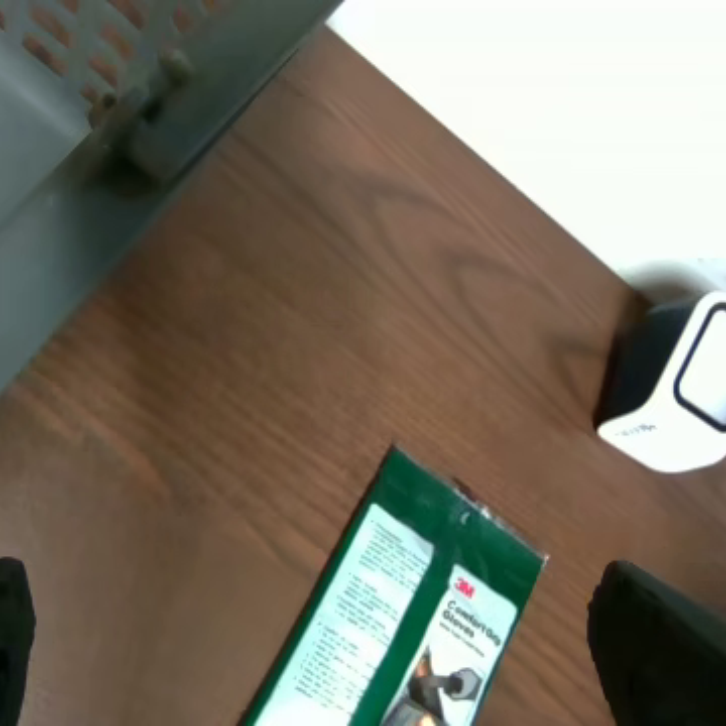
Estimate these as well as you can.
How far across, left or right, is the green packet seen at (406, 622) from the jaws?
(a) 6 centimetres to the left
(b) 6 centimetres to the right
(b)
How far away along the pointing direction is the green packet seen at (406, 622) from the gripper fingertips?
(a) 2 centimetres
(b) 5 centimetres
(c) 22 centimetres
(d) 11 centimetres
(c)
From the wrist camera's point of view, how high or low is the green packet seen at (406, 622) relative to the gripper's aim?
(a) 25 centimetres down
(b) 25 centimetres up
(a)
